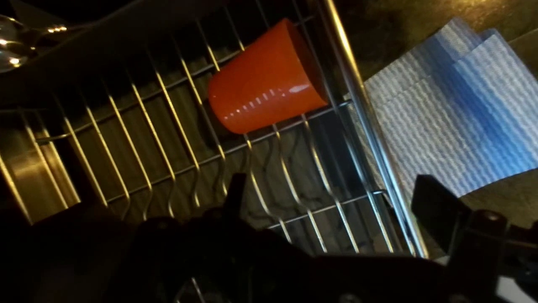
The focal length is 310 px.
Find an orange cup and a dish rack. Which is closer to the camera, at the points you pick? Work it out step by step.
Orange cup: pixel (266, 87), depth ≈ 23.3 cm
Dish rack: pixel (127, 146), depth ≈ 33.7 cm
Depths: 23.3 < 33.7
Answer: orange cup
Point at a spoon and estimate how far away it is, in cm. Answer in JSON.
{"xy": [21, 37], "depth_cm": 20.9}
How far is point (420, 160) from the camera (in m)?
0.327
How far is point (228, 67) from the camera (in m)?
0.249
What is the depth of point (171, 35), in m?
0.305
